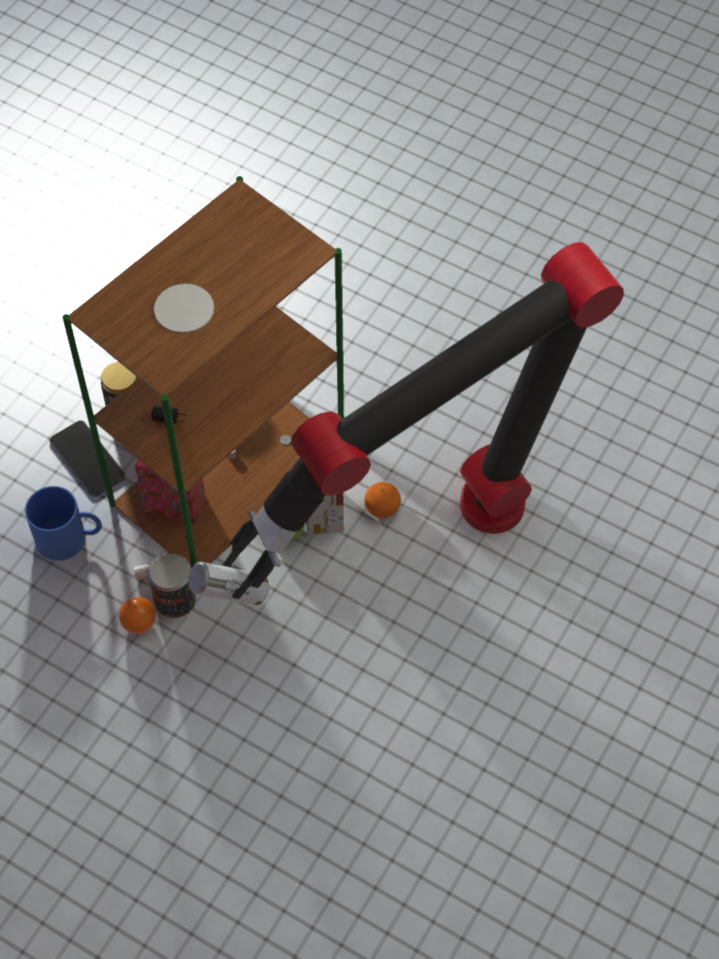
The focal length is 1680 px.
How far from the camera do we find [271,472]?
3.097 metres

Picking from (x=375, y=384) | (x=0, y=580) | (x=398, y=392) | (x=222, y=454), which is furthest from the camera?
(x=375, y=384)

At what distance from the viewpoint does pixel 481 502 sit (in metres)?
2.971

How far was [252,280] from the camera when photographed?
261.6 cm

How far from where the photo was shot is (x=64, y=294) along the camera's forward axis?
3.317 meters

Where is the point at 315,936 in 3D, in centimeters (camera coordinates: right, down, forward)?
(-7.0, 72.2, 266.3)

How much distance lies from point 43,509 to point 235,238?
66.8cm

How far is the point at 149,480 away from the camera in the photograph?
9.680ft

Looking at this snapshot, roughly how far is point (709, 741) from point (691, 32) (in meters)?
1.662

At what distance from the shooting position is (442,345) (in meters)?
3.254

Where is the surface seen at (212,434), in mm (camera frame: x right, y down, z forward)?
(-244, -76, 2805)

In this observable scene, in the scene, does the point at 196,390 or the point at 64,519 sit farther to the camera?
the point at 64,519

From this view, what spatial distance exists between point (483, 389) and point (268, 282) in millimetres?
710

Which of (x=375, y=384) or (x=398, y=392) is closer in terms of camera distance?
(x=398, y=392)

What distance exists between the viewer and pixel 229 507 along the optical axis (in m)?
3.059

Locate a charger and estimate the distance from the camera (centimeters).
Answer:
(159, 414), 279.6 centimeters

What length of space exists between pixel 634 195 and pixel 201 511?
113.4 cm

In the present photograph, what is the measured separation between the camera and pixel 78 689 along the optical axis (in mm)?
2881

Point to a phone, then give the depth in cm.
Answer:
(84, 458), 311.1 cm
